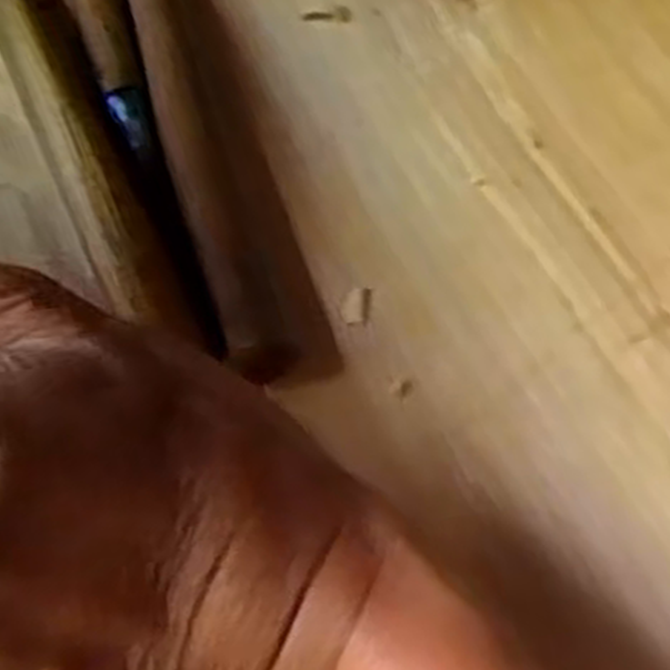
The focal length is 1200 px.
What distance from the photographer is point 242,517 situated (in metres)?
0.194

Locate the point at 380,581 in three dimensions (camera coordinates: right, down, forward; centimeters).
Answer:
(0.7, 4.0, 19.9)

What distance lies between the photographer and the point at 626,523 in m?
0.270

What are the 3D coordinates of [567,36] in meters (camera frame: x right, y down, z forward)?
(0.068, -0.087, 0.343)

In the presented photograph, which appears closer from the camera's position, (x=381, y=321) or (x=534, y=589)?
(x=534, y=589)

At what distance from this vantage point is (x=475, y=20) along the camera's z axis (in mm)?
349

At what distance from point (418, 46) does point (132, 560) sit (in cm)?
20.7

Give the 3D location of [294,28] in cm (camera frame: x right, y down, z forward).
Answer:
(-1.2, -9.0, 34.9)

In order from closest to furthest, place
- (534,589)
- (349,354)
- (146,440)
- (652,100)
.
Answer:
1. (146,440)
2. (534,589)
3. (349,354)
4. (652,100)

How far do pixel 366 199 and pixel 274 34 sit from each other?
0.065 metres

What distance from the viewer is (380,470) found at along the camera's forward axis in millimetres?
281

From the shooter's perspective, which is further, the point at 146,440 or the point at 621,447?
the point at 621,447

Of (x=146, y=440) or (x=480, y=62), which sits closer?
(x=146, y=440)

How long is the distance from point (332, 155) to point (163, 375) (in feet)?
0.469

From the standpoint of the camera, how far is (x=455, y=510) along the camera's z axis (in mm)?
275

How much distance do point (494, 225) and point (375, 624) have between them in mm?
143

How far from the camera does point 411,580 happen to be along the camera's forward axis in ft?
0.658

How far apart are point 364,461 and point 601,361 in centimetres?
6.3

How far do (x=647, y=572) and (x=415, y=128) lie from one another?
0.446 feet

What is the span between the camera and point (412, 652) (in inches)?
7.58

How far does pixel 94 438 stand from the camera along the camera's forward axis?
0.179m

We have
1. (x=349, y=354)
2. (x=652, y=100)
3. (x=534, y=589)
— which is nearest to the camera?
(x=534, y=589)

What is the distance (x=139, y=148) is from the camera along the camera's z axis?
0.312 metres
